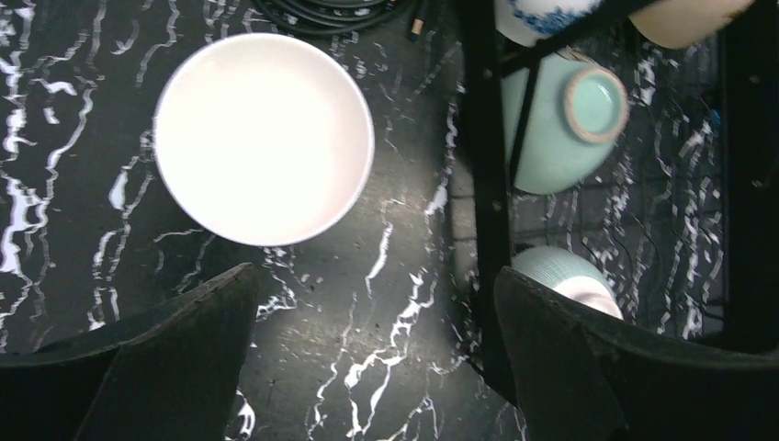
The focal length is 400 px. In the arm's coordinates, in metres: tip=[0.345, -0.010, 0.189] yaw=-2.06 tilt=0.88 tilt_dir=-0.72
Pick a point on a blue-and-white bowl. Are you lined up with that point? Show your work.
Blue-and-white bowl: pixel (528, 18)
Where the gripper would land if it went straight down: (319, 241)
Gap right in the image ≈ 0.151 m
Gap up in the image ≈ 0.170 m
Image right, in the arm's axes = (cos(yaw), sin(yaw)) = (cos(-2.06), sin(-2.06)) = (-0.470, -0.883)
Image up, in the arm's axes = (-sin(yaw), cos(yaw)) = (0.883, -0.470)
Move = gap right · image right + gap up · image up = 0.151 · (-0.470, -0.883) + 0.170 · (0.883, -0.470) = (0.079, -0.213) m
New position = tip + move = (0.345, -0.010) + (0.079, -0.213) = (0.424, -0.223) m
Distance to move = √(0.079² + (-0.213)²) = 0.227 m
Lined up (within 0.02 m)? 0.227 ≥ 0.02, so no
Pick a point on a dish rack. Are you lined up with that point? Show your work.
Dish rack: pixel (669, 216)
Where the gripper would land if it went straight down: (319, 241)
Gap right in the image ≈ 0.360 m
Gap up in the image ≈ 0.020 m
Image right, in the arm's axes = (cos(yaw), sin(yaw)) = (cos(-2.06), sin(-2.06)) = (-0.470, -0.883)
Image up, in the arm's axes = (-sin(yaw), cos(yaw)) = (0.883, -0.470)
Move = gap right · image right + gap up · image up = 0.360 · (-0.470, -0.883) + 0.020 · (0.883, -0.470) = (-0.152, -0.327) m
New position = tip + move = (0.345, -0.010) + (-0.152, -0.327) = (0.193, -0.337) m
Distance to move = √((-0.152)² + (-0.327)²) = 0.361 m
Lined up (within 0.02 m)? 0.361 ≥ 0.02, so no
